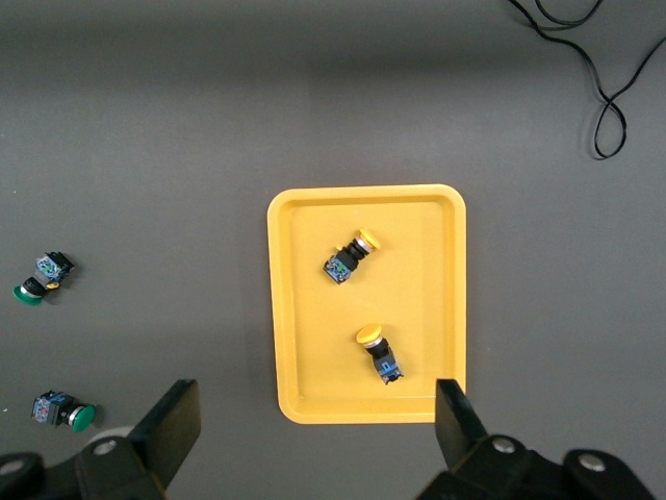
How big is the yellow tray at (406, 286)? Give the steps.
True size ≈ 33.3 cm
Edge pixels: (365, 187), (373, 422)
Size in the image = √((373 − 365)² + (422 − 187)²) = 235 px
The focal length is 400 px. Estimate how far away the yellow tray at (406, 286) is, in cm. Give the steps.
Distance = focal length × true size ÷ size in the image = 400 × 33.3 ÷ 235 = 56.7 cm
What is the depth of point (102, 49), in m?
0.564
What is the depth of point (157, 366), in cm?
61.5
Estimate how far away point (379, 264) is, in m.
0.576
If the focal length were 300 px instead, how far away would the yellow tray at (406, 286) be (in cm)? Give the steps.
Distance = focal length × true size ÷ size in the image = 300 × 33.3 ÷ 235 = 42.5 cm
